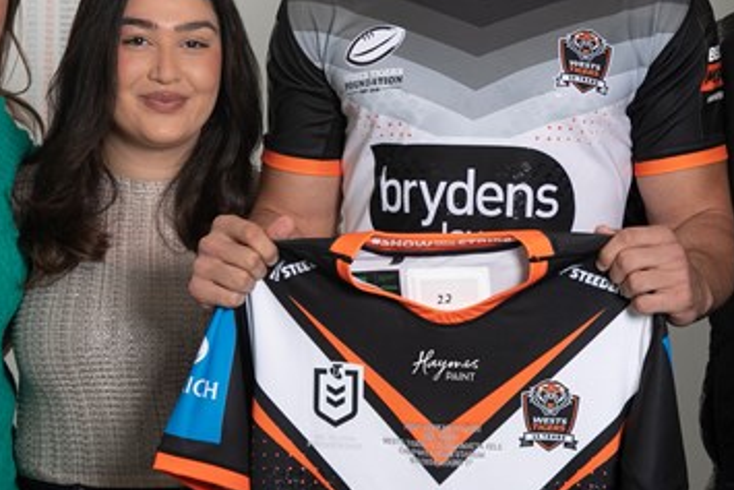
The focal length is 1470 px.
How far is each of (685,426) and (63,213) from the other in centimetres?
171

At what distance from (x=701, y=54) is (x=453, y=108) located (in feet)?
1.25

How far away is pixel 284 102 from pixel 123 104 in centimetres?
27

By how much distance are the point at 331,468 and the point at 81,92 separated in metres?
0.67

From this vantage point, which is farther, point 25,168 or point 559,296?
point 25,168

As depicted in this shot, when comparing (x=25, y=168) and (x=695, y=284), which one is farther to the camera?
(x=25, y=168)

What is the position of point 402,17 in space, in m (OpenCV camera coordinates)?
(0.05, -0.34, 2.16)

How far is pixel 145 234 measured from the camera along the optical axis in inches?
84.6

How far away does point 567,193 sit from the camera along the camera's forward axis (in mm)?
2098

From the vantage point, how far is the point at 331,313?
1929mm

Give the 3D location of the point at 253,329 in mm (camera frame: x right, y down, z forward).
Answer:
(-147, 109, 1936)

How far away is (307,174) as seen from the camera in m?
2.27

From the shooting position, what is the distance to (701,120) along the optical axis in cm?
215

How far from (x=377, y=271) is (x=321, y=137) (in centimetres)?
42

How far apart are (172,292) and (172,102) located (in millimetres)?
274

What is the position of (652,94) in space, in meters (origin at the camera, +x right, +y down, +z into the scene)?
(0.42, -0.22, 2.14)

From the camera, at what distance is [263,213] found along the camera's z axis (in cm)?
227

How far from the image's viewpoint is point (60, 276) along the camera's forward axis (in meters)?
2.13

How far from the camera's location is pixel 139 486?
210 centimetres

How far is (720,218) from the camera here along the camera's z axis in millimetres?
2109
